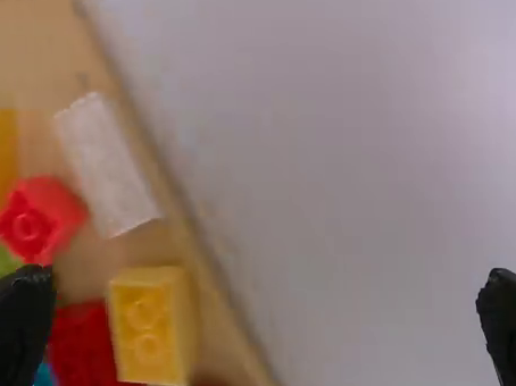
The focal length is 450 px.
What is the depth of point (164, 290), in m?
0.191
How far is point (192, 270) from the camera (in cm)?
20.7
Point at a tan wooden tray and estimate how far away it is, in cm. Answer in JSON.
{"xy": [26, 59], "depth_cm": 22.5}
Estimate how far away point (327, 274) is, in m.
0.195
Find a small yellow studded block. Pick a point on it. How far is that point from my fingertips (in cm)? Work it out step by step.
Where the fingertips would meet: at (264, 292), depth ≈ 9.5 cm
Small yellow studded block: at (148, 325), depth ≈ 19.4 cm
Forward = object depth - fingertip depth = 19.4 - 9.5 = 9.9 cm
Right of the fingertips ≈ -5.0 cm
Down from the fingertips ≈ 5.1 cm
Total distance = √(forward² + right² + down²) = √(9.9² + (-5.0)² + 5.1²) = 12.2 cm
